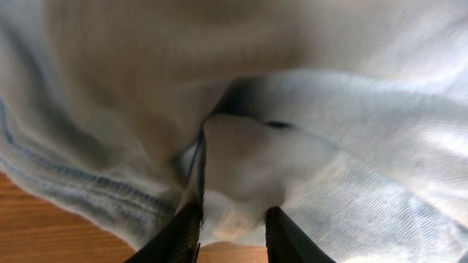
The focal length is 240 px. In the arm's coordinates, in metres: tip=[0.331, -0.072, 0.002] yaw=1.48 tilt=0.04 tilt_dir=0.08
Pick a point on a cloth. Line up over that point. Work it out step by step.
Cloth: pixel (316, 84)
Where the gripper would land: (232, 216)
Error right in the picture ≈ 0.026 m
Error up in the picture ≈ 0.053 m
Picture right, in the arm's axes = (cos(yaw), sin(yaw)) = (cos(1.48), sin(1.48)) = (0.091, 0.996)
Picture up, in the arm's axes = (-sin(yaw), cos(yaw)) = (-0.996, 0.091)
Move = error right × picture right + error up × picture up = 0.026 × (0.091, 0.996) + 0.053 × (-0.996, 0.091) = (-0.050, 0.031) m
Goal = tip + move = (0.331, -0.072) + (-0.050, 0.031) = (0.281, -0.041) m
Length of the move = √((-0.050)² + 0.031²) = 0.059 m
Lined up to begin with (within 0.02 m)? 0.059 ≥ 0.02, so no
